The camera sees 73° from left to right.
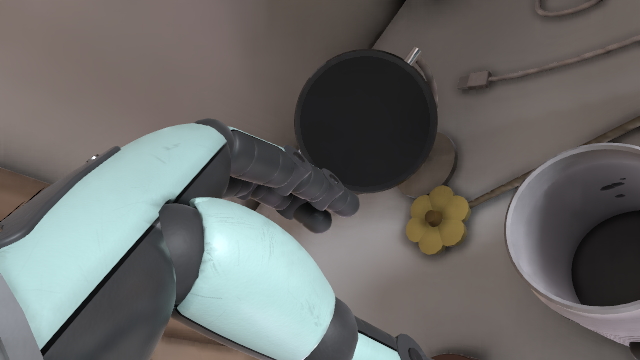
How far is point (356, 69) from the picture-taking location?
1.060 feet

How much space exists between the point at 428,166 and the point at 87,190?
32.3 centimetres

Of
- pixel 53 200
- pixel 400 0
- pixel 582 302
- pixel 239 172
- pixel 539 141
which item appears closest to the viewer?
pixel 53 200

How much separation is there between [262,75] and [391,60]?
0.206 m

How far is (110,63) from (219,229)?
1.330ft

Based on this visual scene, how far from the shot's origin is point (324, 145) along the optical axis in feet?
1.098

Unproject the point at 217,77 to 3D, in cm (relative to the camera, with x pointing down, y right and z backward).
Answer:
(-11.1, -11.1, -46.6)

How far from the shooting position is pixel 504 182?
32.2 centimetres

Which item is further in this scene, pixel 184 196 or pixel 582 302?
pixel 582 302

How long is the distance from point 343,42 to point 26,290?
19.23 inches

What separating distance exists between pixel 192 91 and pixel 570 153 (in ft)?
1.229

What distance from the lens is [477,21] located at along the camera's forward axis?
15.85 inches

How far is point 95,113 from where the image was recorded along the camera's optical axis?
1.427 feet

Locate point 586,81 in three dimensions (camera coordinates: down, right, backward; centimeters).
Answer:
(-7.0, 18.9, -30.6)

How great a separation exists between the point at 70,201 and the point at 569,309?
0.183m

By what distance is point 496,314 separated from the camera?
290 millimetres

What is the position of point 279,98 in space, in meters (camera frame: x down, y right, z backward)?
(-0.096, -0.048, -0.508)

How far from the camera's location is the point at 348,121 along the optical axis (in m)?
0.329

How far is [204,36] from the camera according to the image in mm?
440

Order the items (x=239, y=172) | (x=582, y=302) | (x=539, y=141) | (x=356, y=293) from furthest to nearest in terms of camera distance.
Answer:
(x=356, y=293), (x=539, y=141), (x=582, y=302), (x=239, y=172)

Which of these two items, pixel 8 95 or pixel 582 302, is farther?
pixel 8 95

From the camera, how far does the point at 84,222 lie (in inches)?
2.54

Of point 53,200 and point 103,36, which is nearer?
point 53,200
